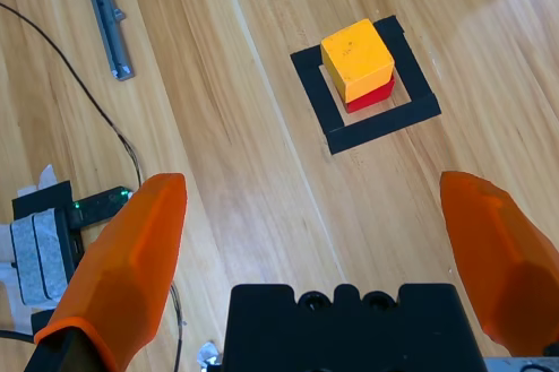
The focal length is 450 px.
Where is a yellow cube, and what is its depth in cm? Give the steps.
Pixel: (358, 60)
Endpoints: (342, 29), (373, 90)
Size in pixels = √((373 − 342)² + (90 − 29)²) = 68 px
Real size ≈ 5.1 cm
Distance = focal length × real size / size in pixels = 450 × 5.1 / 68 = 33.8 cm
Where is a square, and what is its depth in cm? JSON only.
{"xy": [343, 137], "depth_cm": 38.7}
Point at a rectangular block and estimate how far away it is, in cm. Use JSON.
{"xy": [383, 92], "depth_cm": 36.5}
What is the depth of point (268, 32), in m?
0.41
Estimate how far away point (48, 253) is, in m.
0.37
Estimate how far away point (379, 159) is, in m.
0.38
